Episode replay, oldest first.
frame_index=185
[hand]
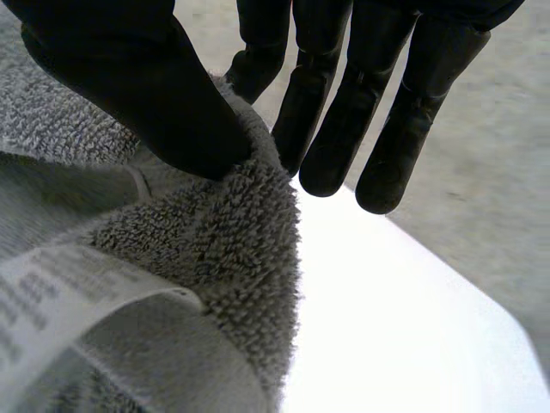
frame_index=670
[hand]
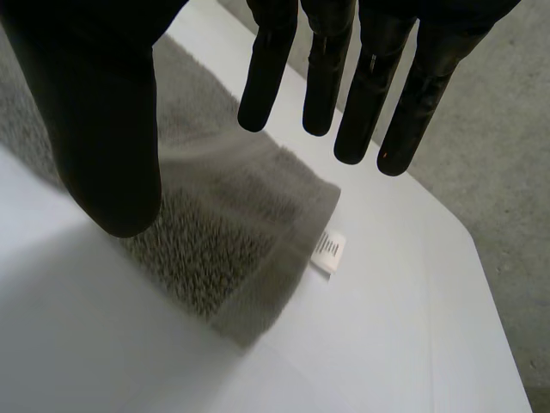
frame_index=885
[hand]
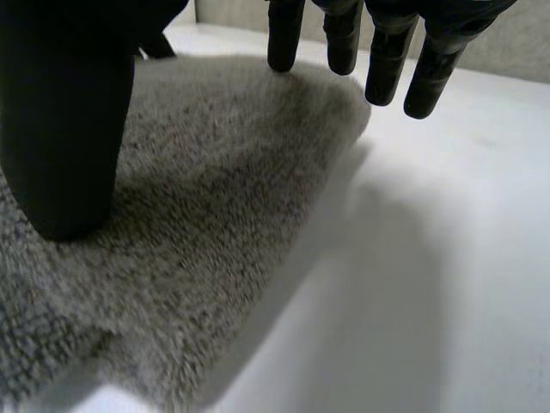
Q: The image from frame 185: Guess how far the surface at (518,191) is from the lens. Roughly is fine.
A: Approximately 22 in.
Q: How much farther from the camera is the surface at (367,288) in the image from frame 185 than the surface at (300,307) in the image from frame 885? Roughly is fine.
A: 11 in.
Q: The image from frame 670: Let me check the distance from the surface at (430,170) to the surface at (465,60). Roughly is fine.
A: Approximately 7 in.
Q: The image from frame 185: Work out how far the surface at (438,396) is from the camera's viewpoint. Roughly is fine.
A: Approximately 14 in.
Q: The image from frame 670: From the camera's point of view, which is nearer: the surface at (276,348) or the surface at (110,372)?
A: The surface at (110,372).
